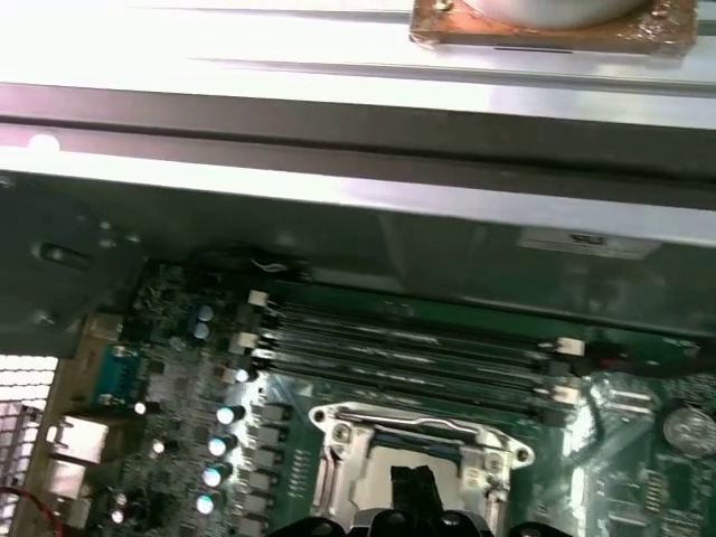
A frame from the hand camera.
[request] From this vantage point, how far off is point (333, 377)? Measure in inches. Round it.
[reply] The camera is 8in from point (333, 377).
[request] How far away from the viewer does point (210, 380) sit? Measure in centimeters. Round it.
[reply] Looks like 22cm.
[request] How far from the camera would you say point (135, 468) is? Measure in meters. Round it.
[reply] It's 0.22m away.
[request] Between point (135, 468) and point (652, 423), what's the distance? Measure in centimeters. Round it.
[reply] Just about 24cm.
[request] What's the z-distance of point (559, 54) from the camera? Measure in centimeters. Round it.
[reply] Depth: 24cm.
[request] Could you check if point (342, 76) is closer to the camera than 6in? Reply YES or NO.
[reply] NO
